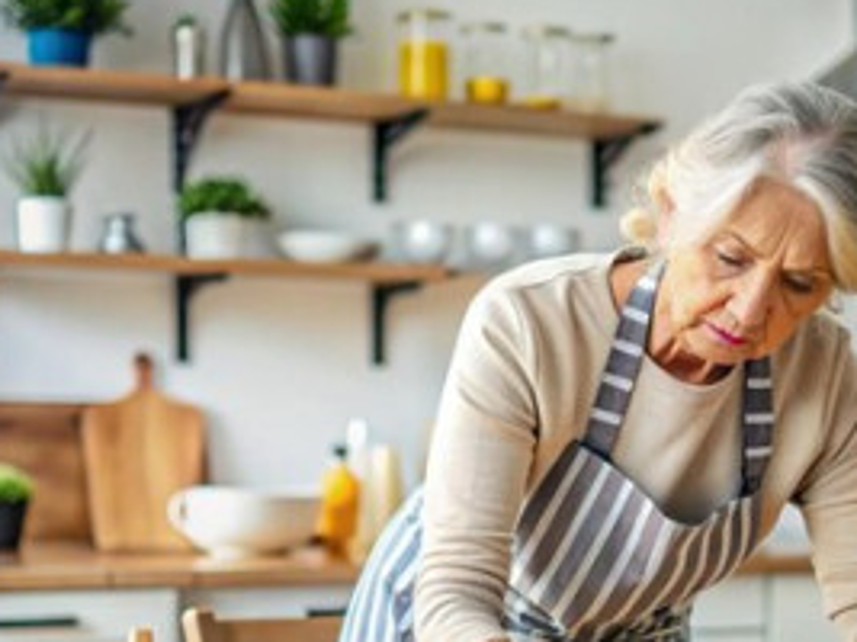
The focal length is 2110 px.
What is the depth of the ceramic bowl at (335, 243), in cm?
440.2
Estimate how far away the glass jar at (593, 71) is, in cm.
475.4
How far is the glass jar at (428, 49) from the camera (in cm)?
456.6
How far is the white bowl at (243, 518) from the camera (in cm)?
413.7
